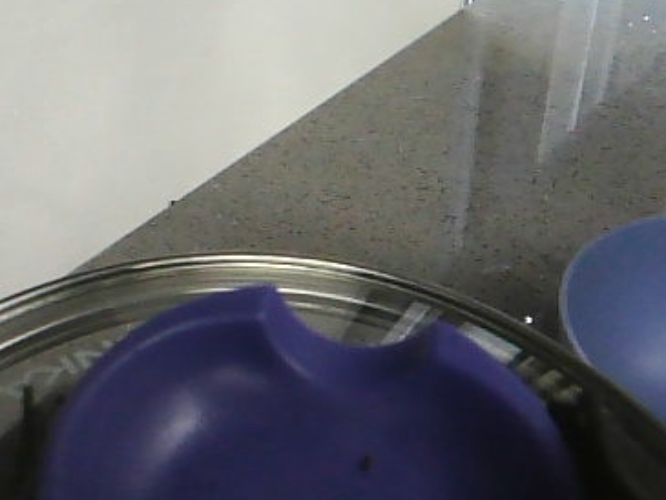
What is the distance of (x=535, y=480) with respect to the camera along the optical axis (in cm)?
9.6

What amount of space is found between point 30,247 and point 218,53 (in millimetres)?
154

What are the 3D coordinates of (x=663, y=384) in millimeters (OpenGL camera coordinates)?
(139, -56, -388)

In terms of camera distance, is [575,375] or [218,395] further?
[575,375]

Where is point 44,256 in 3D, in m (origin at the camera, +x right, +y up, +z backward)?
(-0.144, -0.003, -0.449)

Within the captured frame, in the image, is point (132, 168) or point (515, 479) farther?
point (132, 168)

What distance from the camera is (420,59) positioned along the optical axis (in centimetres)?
67.7

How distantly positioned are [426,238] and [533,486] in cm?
40.4

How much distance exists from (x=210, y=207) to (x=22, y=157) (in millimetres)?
127

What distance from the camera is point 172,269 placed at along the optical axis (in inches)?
6.96

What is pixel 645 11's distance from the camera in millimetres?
757

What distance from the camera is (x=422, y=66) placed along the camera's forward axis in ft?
2.193

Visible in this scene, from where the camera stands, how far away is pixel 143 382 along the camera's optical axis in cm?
9.9

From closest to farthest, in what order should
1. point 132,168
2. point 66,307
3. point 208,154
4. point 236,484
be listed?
point 236,484
point 66,307
point 132,168
point 208,154

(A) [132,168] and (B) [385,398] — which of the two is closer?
(B) [385,398]

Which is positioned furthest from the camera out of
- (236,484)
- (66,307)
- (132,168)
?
(132,168)

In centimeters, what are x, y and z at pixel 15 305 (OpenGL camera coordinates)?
(-5.8, -1.0, -16.5)

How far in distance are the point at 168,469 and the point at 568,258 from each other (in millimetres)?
413

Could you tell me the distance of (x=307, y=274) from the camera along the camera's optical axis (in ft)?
0.605

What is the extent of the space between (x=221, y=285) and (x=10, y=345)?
40 millimetres

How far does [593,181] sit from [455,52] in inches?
7.57

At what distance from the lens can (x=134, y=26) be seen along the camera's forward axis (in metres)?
0.443

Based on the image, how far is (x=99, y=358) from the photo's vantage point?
0.324 ft
